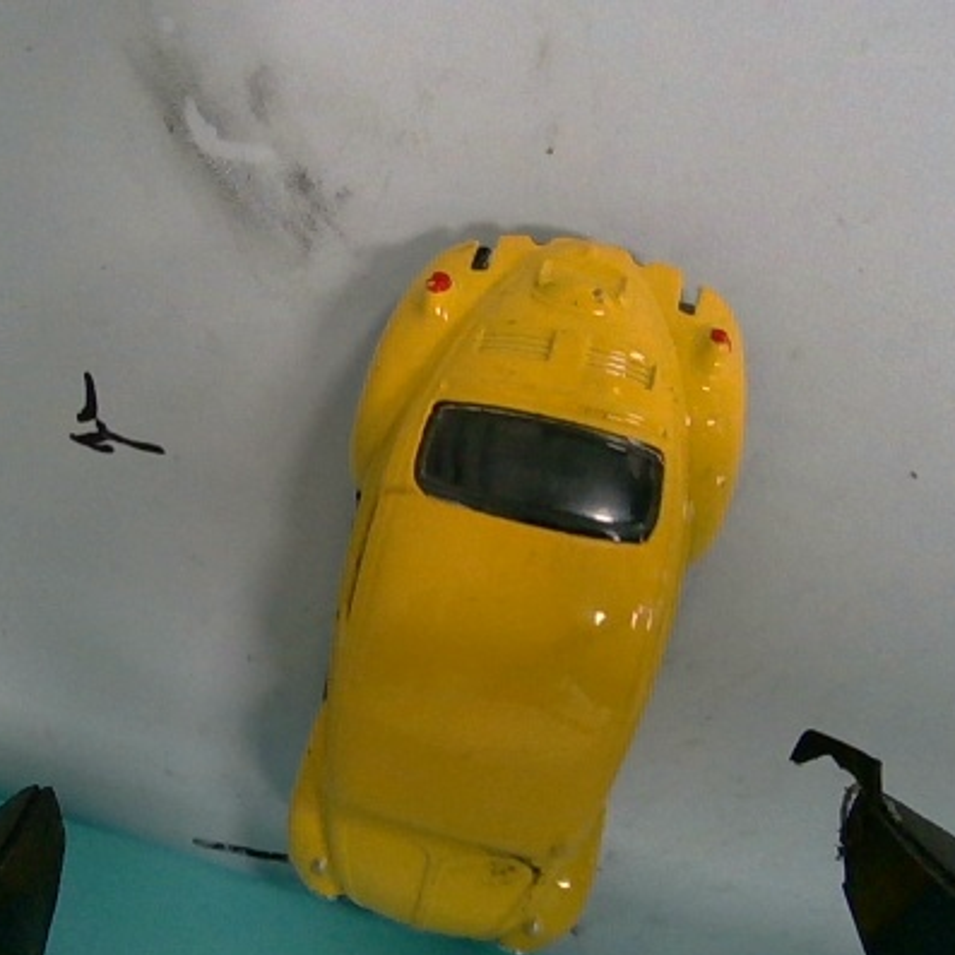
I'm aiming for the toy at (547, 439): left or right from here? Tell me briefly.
Hmm, right.
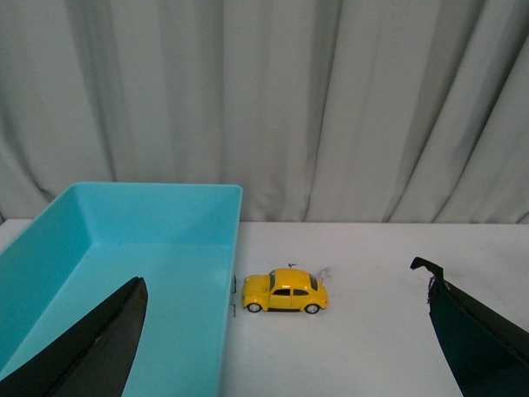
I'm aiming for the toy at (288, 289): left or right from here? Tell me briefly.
Hmm, right.
